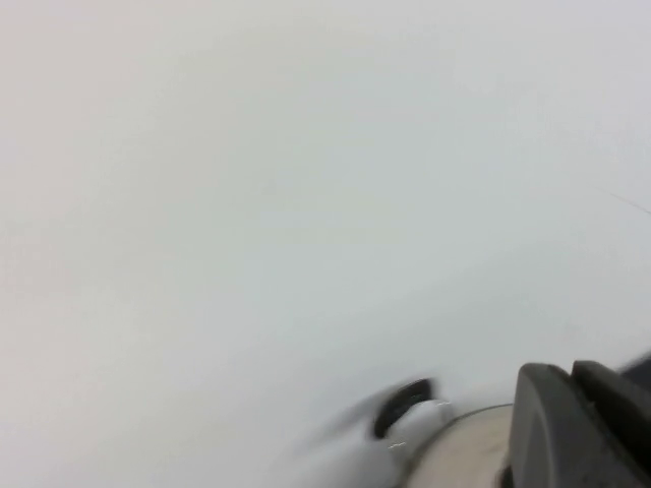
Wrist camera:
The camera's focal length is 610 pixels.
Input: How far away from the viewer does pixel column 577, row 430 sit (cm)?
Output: 8.5
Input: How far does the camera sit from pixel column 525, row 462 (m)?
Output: 0.107
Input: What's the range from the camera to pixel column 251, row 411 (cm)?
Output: 53.9
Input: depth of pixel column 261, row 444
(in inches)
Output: 22.1
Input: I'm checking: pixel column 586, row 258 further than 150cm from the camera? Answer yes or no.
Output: No
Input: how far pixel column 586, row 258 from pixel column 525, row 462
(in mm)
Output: 556
